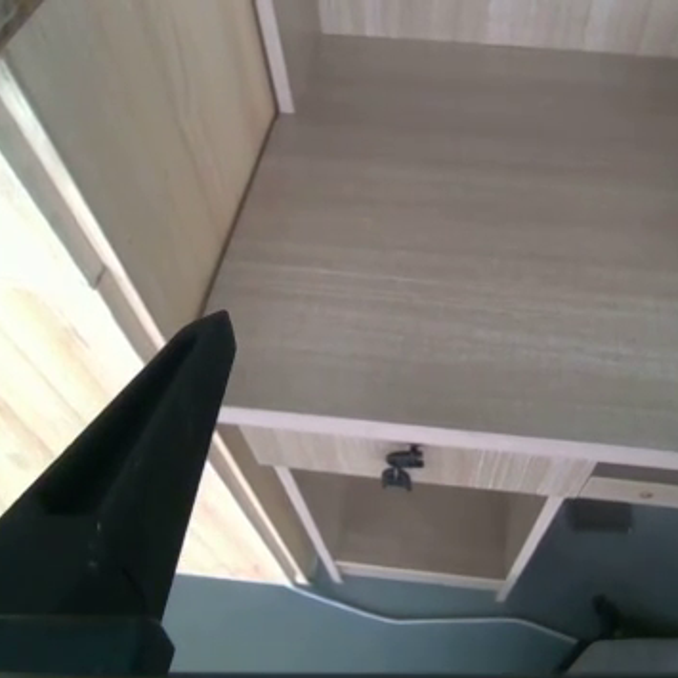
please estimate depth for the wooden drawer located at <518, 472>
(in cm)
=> 52.6 centimetres
